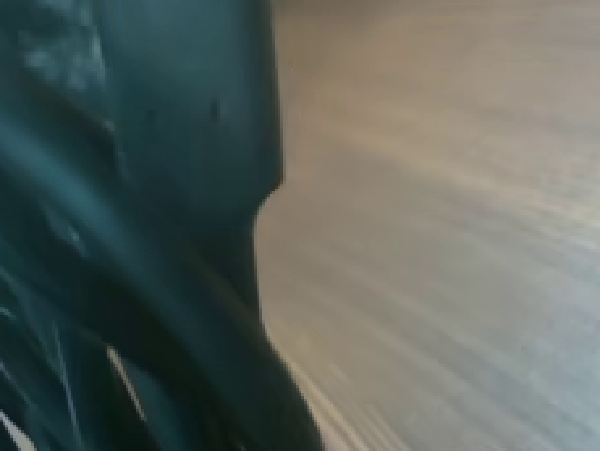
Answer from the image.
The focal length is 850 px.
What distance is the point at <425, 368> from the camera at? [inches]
16.4 in

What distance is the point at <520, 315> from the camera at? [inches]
15.3 in

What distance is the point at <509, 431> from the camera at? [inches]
14.1 in

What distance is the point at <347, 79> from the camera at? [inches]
26.1 in

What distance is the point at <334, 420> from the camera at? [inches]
17.7 in

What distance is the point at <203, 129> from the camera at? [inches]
3.3 in

